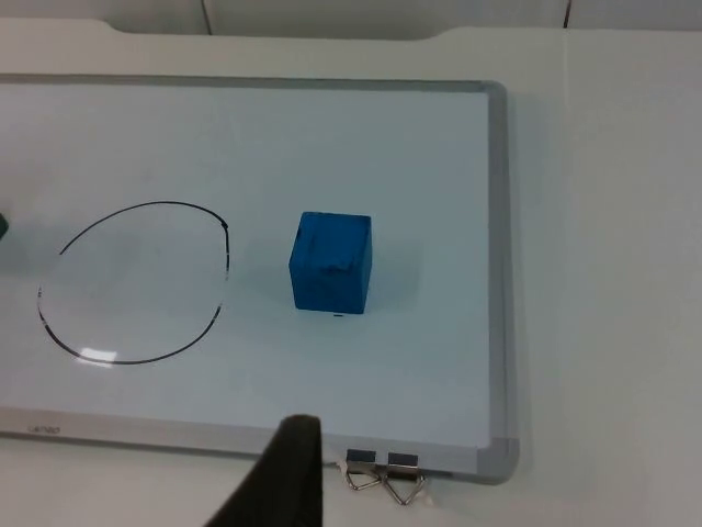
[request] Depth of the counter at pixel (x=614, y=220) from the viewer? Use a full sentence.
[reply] The distance between the lens and the counter at pixel (x=614, y=220) is 511 millimeters.
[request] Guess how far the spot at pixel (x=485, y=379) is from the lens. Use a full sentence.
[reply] The photo places the spot at pixel (x=485, y=379) at a depth of 425 millimeters.
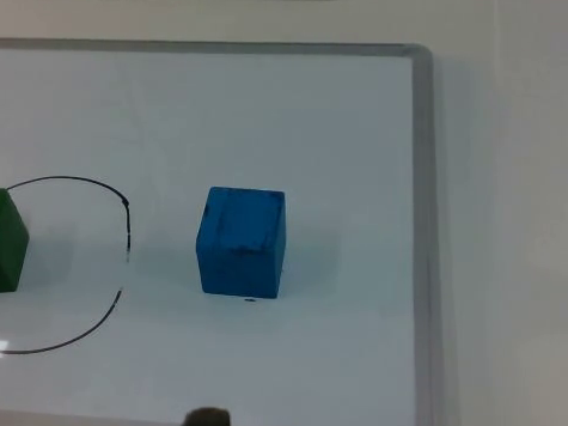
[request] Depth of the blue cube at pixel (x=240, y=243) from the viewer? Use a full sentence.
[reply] The distance between the lens and the blue cube at pixel (x=240, y=243) is 427 millimeters.
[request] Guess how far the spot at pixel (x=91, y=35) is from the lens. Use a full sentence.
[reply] The photo places the spot at pixel (x=91, y=35) at a depth of 688 millimeters.
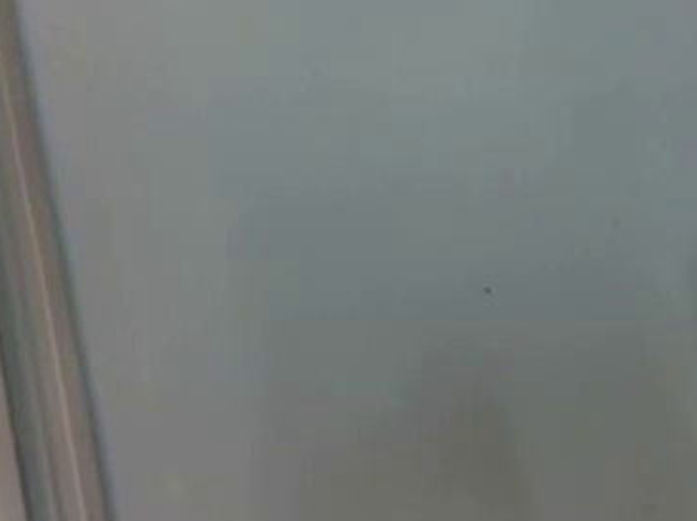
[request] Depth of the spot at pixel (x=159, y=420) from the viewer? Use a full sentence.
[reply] The distance between the lens and the spot at pixel (x=159, y=420) is 178 millimeters.
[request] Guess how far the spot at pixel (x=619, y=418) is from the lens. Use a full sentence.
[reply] The photo places the spot at pixel (x=619, y=418) at a depth of 189 millimeters.
